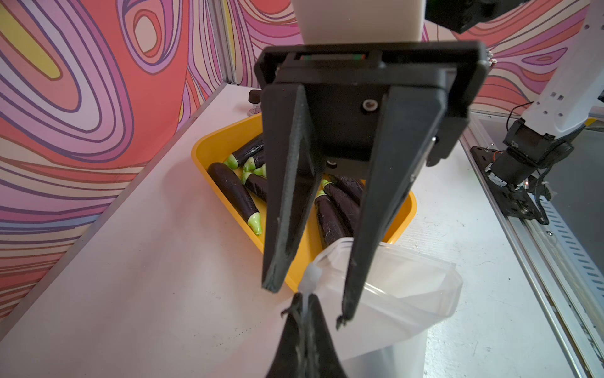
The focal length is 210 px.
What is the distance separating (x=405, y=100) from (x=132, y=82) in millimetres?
513

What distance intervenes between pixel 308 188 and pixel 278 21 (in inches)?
26.05

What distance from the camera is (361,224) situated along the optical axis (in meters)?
0.081

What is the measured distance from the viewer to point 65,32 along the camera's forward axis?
29.9 cm

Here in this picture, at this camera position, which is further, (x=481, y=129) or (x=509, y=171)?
(x=481, y=129)

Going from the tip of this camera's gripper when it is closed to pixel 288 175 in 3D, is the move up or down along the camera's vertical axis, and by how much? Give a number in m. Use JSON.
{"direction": "up", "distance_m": 0.054}

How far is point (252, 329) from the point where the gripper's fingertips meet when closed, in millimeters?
223

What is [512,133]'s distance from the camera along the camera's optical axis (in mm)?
403

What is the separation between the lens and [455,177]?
47.4cm

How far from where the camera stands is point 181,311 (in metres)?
0.278

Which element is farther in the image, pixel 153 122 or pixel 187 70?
pixel 187 70

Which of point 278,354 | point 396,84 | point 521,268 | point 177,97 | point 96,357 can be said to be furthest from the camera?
point 177,97

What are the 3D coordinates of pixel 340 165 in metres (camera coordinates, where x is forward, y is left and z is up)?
(0.122, -0.022, 0.011)

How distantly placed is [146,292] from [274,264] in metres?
0.307

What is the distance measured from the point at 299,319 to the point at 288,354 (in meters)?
0.014

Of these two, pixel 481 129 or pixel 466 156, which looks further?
pixel 481 129

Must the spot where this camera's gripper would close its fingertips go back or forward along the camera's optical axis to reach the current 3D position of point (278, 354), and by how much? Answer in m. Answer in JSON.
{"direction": "back", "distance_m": 0.032}

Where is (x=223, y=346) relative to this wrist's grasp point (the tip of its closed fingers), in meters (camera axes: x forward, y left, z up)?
(0.162, 0.097, -0.134)

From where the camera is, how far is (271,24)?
607 mm

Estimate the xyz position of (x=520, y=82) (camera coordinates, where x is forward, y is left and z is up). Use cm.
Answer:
(59.2, -61.3, 27.2)

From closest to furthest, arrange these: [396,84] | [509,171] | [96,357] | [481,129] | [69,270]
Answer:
[396,84] < [96,357] < [69,270] < [509,171] < [481,129]

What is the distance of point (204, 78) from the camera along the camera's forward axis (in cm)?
61.3

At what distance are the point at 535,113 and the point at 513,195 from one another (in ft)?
0.504

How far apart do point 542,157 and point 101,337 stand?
728mm

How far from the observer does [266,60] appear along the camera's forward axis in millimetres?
109

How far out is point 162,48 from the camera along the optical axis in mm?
459

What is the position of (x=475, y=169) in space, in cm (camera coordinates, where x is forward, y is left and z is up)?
(49.1, -40.2, 3.5)
